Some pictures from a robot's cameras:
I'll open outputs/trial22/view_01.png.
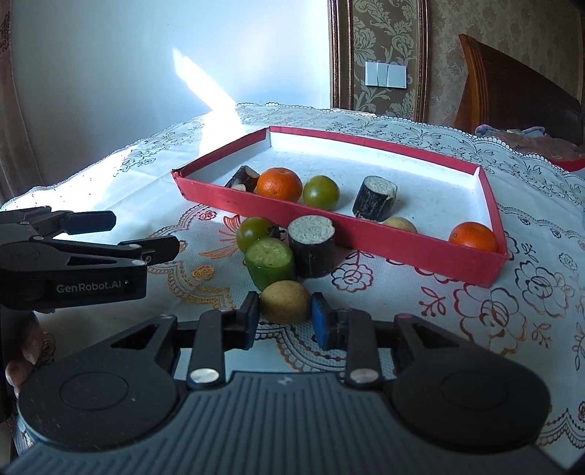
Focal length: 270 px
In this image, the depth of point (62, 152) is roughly 77.5 cm.
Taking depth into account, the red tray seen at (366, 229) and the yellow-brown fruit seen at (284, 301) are 9.1 cm apart.
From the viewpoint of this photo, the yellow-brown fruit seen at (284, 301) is 13.4 cm away.
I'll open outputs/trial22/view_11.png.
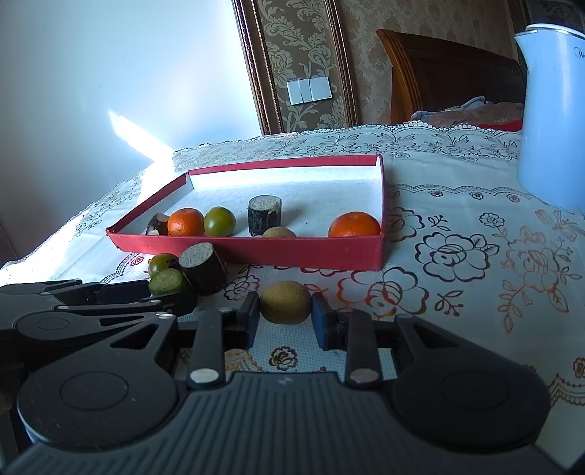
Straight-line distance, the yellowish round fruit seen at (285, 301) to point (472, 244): 17.9 cm.
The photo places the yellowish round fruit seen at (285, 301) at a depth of 13.3 cm.
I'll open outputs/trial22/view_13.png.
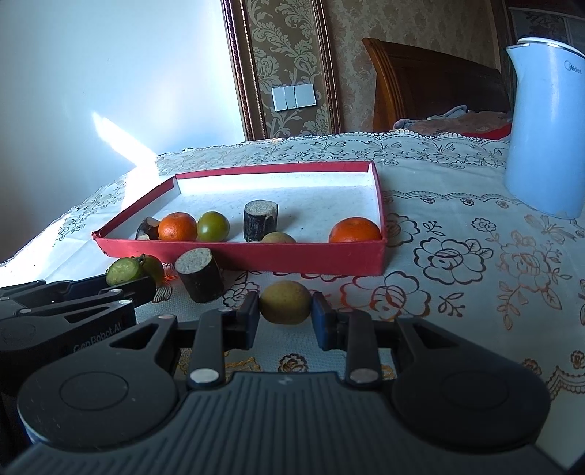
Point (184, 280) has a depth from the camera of 20.0 cm.
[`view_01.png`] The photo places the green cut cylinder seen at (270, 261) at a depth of 17.2 cm.
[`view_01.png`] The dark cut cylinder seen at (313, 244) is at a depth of 17.6 cm.
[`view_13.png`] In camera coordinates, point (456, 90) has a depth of 124.6 cm.
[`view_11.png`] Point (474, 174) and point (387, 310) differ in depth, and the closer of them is point (387, 310).
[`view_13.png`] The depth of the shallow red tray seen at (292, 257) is 21.3 cm.
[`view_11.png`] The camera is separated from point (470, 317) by 14.2 cm.
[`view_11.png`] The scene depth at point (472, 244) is 19.8 cm.
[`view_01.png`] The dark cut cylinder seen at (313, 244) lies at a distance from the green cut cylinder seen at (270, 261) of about 2.9 cm.
